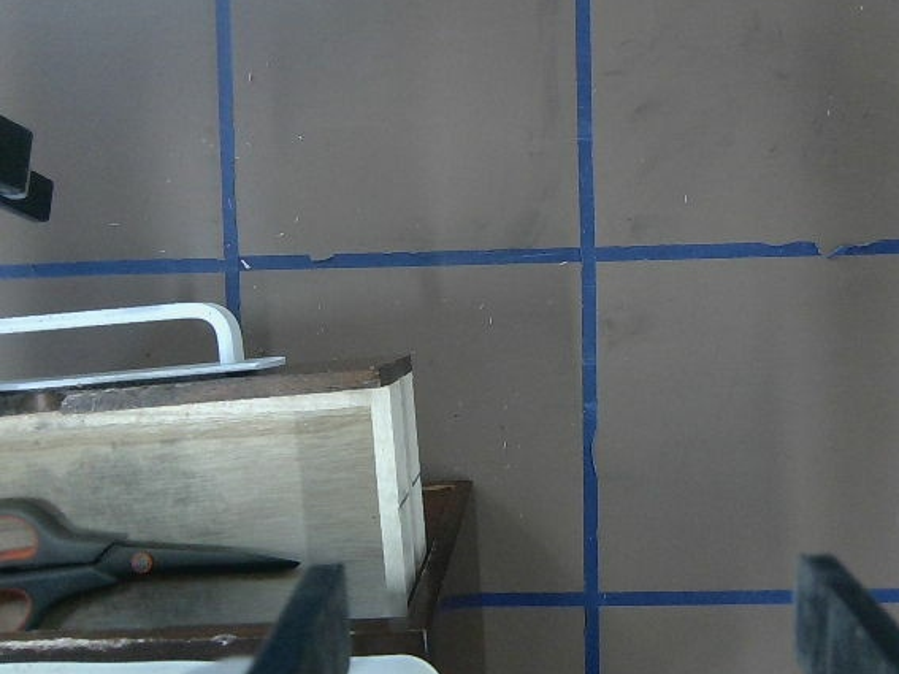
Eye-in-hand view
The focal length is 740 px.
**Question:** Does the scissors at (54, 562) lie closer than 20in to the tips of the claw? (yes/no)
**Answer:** yes

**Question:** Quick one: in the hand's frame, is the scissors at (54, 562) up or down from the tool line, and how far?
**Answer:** 3.9in down

